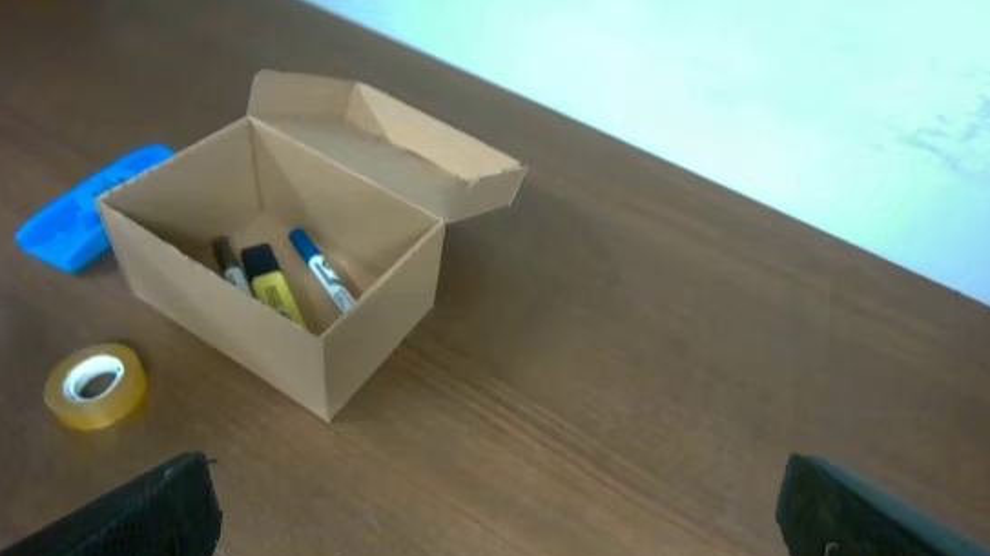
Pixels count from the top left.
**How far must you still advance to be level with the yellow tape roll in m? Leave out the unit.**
0.262

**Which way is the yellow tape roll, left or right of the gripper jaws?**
left

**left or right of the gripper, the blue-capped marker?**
left

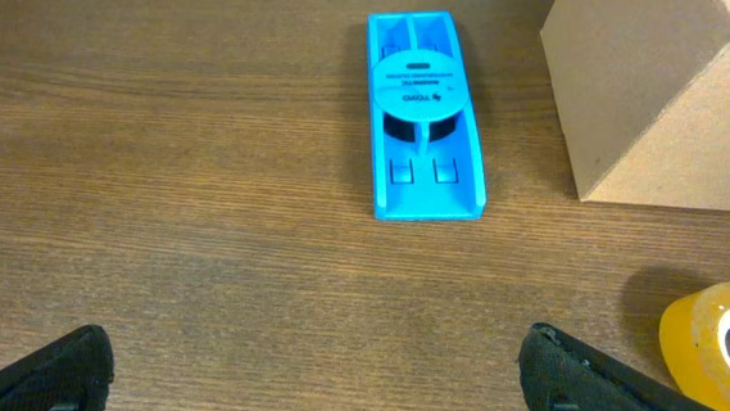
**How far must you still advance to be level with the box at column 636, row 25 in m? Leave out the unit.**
0.116

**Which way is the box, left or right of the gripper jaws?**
right

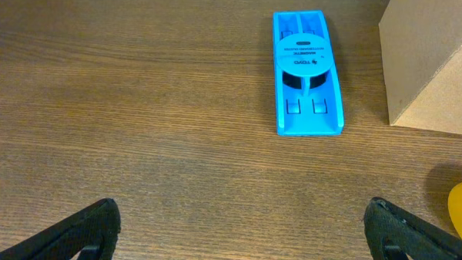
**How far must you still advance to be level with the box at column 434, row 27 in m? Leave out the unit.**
0.112

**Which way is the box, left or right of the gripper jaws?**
right

